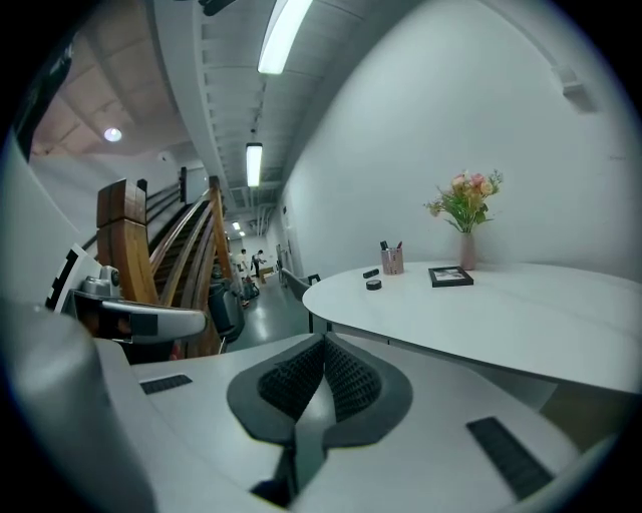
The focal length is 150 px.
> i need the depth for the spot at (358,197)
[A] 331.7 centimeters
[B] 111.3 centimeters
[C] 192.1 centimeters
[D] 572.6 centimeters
B
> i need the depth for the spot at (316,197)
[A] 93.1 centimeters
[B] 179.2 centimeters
B
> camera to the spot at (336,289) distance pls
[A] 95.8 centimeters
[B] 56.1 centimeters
B
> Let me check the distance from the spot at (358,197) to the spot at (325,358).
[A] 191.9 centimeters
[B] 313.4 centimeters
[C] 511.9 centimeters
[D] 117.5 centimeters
D
